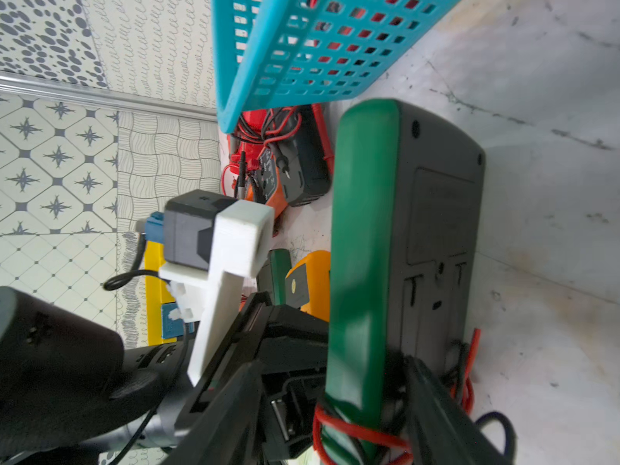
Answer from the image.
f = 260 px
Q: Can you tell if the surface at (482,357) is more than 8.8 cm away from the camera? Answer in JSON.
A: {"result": true}
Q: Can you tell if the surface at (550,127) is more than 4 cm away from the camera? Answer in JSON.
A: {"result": true}
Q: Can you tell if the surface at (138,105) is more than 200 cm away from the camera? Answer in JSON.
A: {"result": false}
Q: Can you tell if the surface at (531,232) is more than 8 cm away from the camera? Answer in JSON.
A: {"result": true}
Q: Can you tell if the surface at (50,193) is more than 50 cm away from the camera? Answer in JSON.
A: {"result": true}
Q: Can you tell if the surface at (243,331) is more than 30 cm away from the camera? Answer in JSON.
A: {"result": false}
